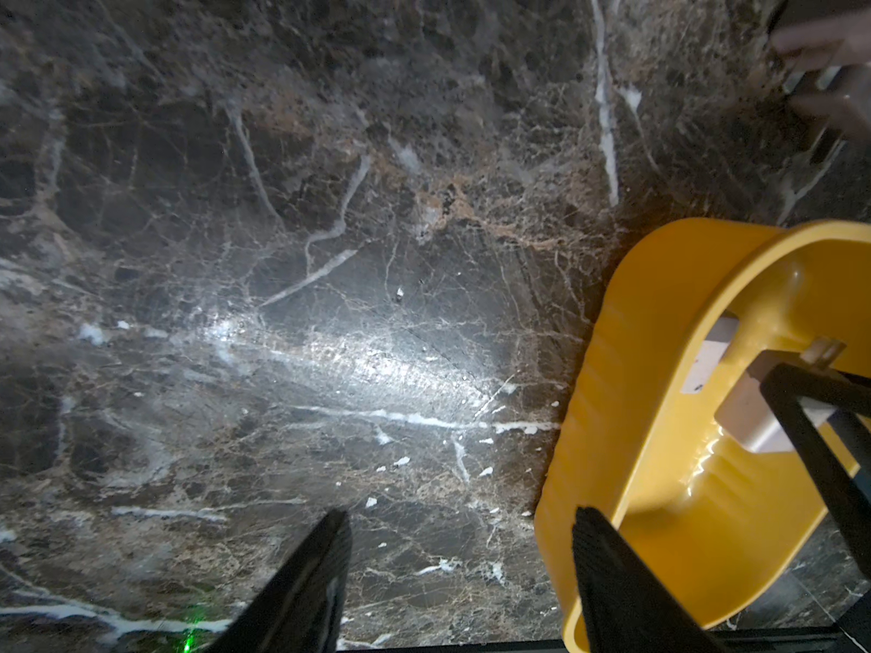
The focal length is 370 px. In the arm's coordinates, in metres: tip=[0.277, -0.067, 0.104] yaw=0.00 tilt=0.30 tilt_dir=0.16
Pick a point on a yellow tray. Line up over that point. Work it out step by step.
Yellow tray: at (717, 511)
Going straight down, the gripper lands at: (402, 352)
Offset right in the image ≈ 0.214 m
Offset up in the image ≈ -0.142 m
Image right, in the arm's axes = (cos(yaw), sin(yaw)) = (cos(0.00), sin(0.00)) = (1.000, 0.000)
Image up, in the arm's axes = (-sin(yaw), cos(yaw)) = (0.000, 1.000)
Move = offset right × image right + offset up × image up = 0.214 × (1.000, 0.000) + (-0.142) × (0.000, 1.000) = (0.214, -0.142) m
Target = tip + move = (0.277, -0.067) + (0.214, -0.142) = (0.491, -0.209) m
Distance to move = √(0.214² + (-0.142)²) = 0.257 m
Lined up before moving (within 0.02 m)? 0.257 ≥ 0.02, so no
